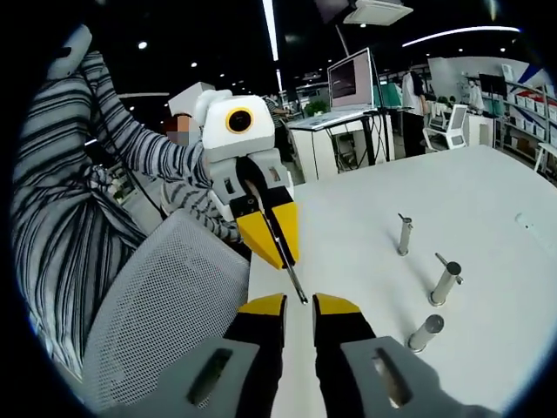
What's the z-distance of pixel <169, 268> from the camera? 8.1in
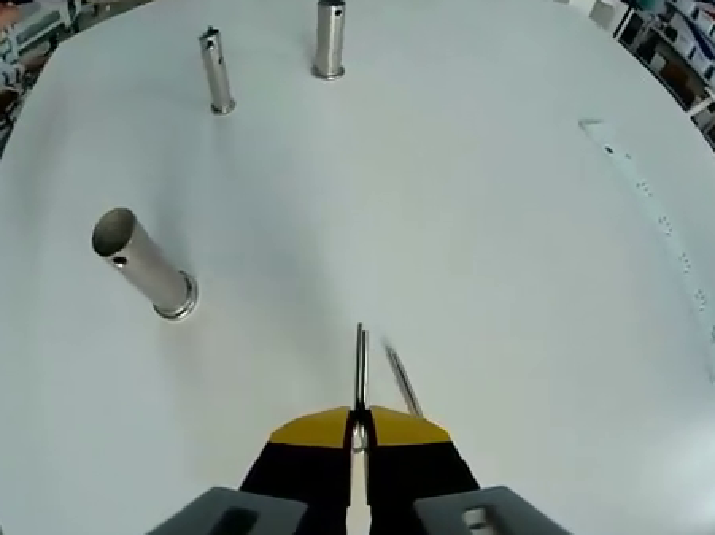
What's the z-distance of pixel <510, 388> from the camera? 6.1in
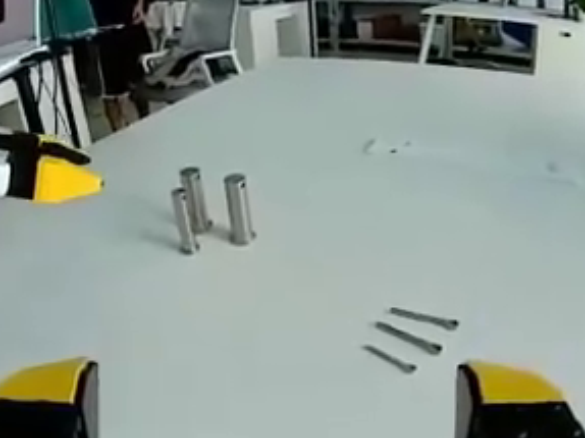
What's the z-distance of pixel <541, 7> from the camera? 156.2in
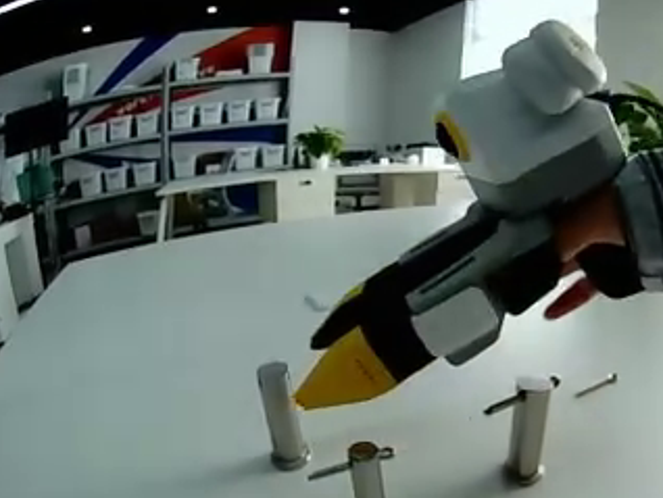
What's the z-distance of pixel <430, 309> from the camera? 7.1in
